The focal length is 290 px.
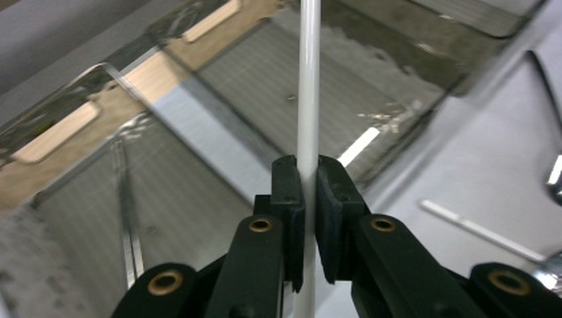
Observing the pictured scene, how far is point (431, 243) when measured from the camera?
0.780 ft

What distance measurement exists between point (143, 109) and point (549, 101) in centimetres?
42.6

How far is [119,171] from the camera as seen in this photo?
0.301 meters

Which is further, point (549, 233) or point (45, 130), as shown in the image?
point (45, 130)

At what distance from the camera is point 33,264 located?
0.749 feet

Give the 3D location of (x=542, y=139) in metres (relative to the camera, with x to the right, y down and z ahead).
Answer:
(0.245, -0.019, 0.267)

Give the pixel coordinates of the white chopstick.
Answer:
[308, 100]

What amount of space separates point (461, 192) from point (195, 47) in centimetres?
32.2

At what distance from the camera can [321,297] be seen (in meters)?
0.228

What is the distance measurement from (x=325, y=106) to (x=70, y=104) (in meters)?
0.250

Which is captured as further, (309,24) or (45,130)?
(45,130)

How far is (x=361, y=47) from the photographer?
0.951ft

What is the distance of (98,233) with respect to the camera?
0.892 ft

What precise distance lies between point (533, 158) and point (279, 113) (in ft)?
0.798

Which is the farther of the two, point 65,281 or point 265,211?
point 65,281

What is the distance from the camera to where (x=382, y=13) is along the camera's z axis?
29.4cm

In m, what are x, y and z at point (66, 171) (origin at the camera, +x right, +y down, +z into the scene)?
(-0.231, 0.013, 0.309)

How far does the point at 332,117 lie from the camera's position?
302 mm
